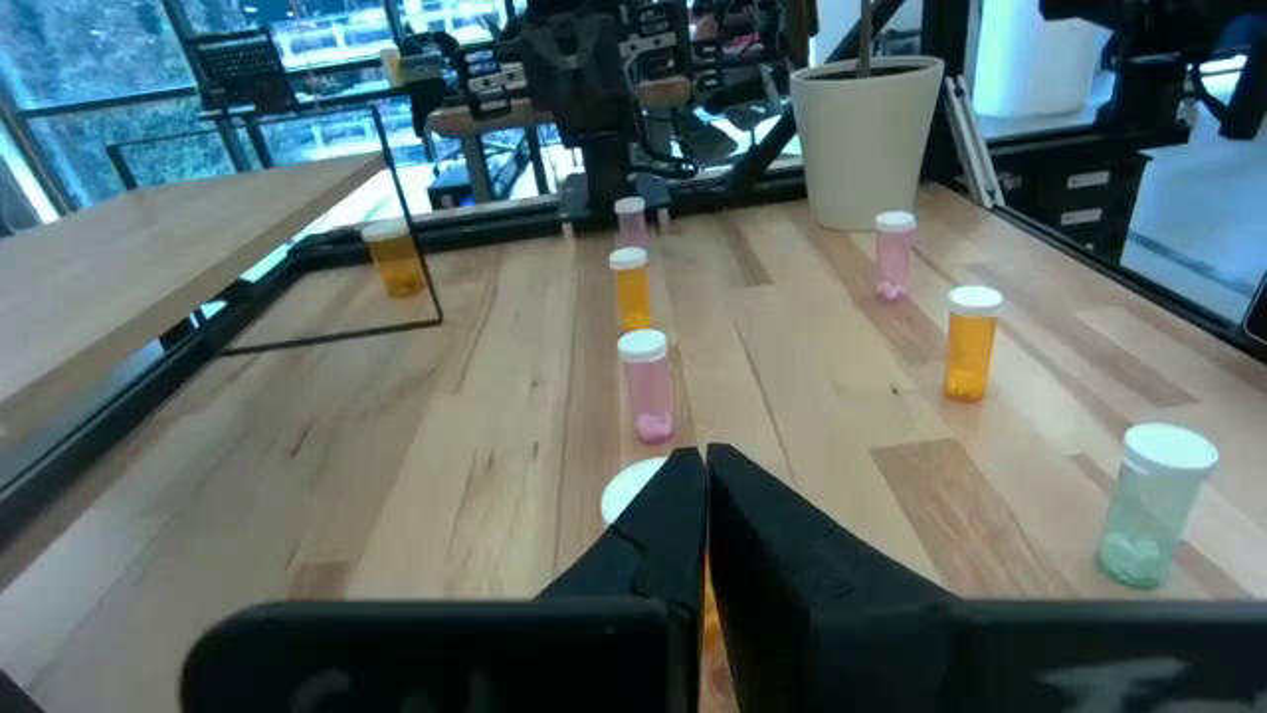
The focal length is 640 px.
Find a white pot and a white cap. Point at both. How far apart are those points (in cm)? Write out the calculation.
White pot: pixel (864, 117), depth ≈ 55.9 cm
White cap: pixel (1169, 448), depth ≈ 22.3 cm
Difference across the image ≈ 24.5 cm
Depth difference = 55.9 - 22.3 = 33.6 cm
Distance = sqrt(difference across the image^2 + depth difference^2) = sqrt(24.5^2 + 33.6^2) = 41.6 cm
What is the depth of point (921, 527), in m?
0.287
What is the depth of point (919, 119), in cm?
57.0
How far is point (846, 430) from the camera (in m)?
0.356
